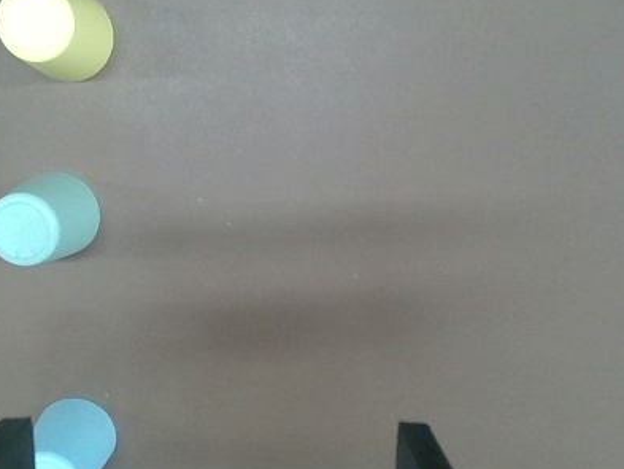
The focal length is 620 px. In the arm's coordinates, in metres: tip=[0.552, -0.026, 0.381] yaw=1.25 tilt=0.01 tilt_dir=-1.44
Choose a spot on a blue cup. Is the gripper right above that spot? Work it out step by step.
Blue cup: at (73, 457)
Going straight down, the gripper lands at: (251, 226)
Gap right in the picture ≈ -0.148 m
Gap up in the picture ≈ -0.181 m
Picture right, in the arm's axes = (cos(yaw), sin(yaw)) = (cos(1.25), sin(1.25)) = (0.315, 0.949)
Picture up, in the arm's axes = (-sin(yaw), cos(yaw)) = (-0.949, 0.315)
Move = gap right × picture right + gap up × picture up = -0.148 × (0.315, 0.949) + (-0.181) × (-0.949, 0.315) = (0.125, -0.197) m
Goal = tip + move = (0.552, -0.026) + (0.125, -0.197) = (0.677, -0.223) m
Distance to move = √(0.125² + (-0.197)²) = 0.233 m
Lined up (within 0.02 m)? 0.233 ≥ 0.02, so no
